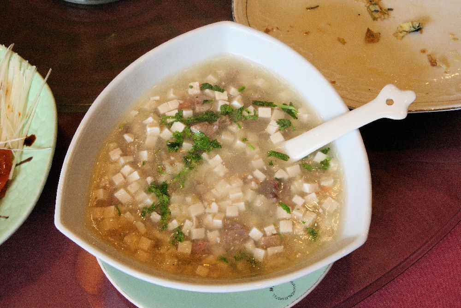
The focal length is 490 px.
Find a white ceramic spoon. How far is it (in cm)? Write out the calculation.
Location: (352, 121)
Opposite edges: (286, 152), (414, 93)
Size in pixels = sqrt((414 - 286)**2 + (152 - 93)**2) = 141 px
Physical size ~ 9.3 cm
Distance from the camera = focal length * physical size / size in pixels = 490 * 9.3 / 141 = 32.3 cm
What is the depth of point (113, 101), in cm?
34.3
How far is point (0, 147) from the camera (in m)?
0.382
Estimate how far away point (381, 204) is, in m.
0.383
